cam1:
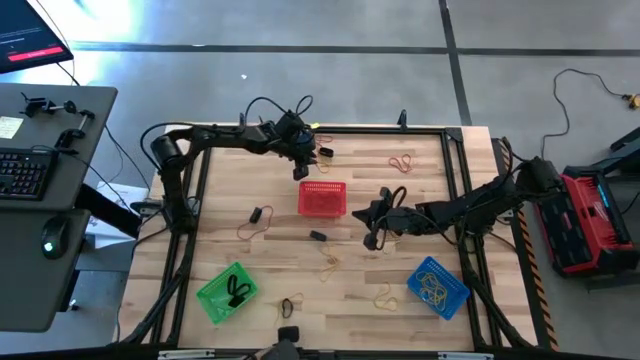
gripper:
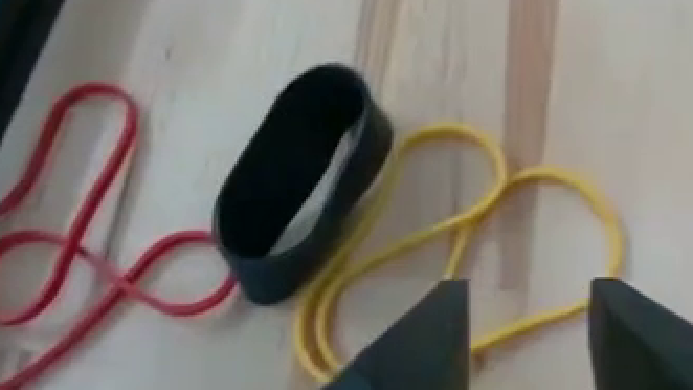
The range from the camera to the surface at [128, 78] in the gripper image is 19.6 centimeters.
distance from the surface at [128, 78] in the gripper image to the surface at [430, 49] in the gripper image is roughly 8.2 centimeters
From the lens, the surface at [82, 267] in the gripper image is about 17.6 centimeters away.
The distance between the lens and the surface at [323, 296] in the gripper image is 16.3 centimeters.
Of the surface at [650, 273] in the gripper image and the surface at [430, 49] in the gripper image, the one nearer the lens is the surface at [650, 273] in the gripper image.
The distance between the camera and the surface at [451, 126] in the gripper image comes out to 17.3 centimeters.
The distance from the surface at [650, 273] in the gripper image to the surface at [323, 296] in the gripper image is 7.8 centimeters.
